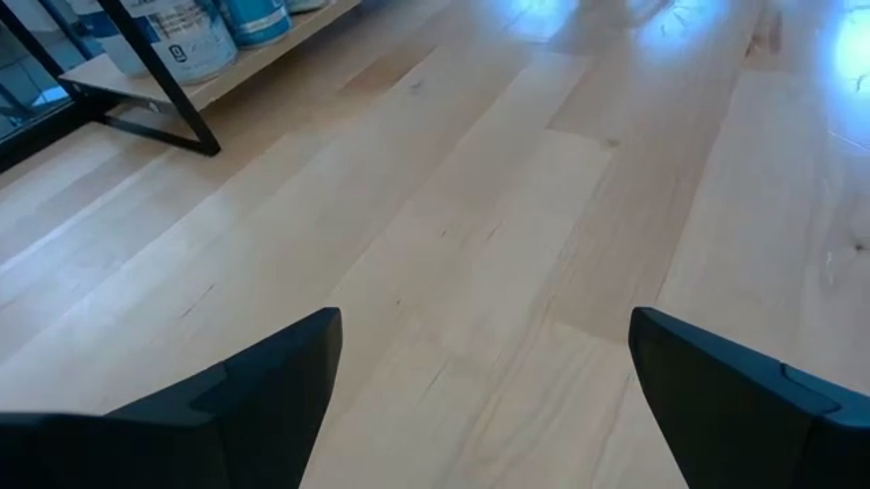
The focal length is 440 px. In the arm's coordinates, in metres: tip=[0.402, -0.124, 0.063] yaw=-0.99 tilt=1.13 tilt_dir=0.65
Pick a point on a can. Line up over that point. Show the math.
Can: at (182, 26)
Going straight down, the gripper lands at: (494, 437)
Gap right in the picture ≈ -0.181 m
Gap up in the picture ≈ 0.246 m
Picture right, in the arm's axes = (cos(yaw), sin(yaw)) = (cos(-0.99), sin(-0.99)) = (0.549, -0.836)
Picture up, in the arm's axes = (-sin(yaw), cos(yaw)) = (0.836, 0.549)
Move = gap right * picture right + gap up * picture up = -0.181 * (0.549, -0.836) + 0.246 * (0.836, 0.549) = (0.106, 0.286) m
Target = tip + move = (0.402, -0.124) + (0.106, 0.286) = (0.508, 0.162) m
Length of the move = sqrt(0.106^2 + 0.286^2) = 0.305 m
Lined up before the move (within 0.02 m)? 0.305 >= 0.02, so no
